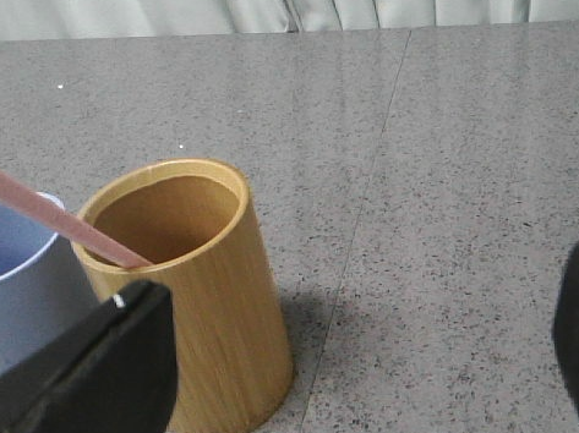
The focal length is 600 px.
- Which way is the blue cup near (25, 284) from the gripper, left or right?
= left
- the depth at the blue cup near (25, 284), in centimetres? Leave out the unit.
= 30.0
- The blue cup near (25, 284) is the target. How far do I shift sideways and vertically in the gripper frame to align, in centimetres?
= left: 16.4 / down: 9.5
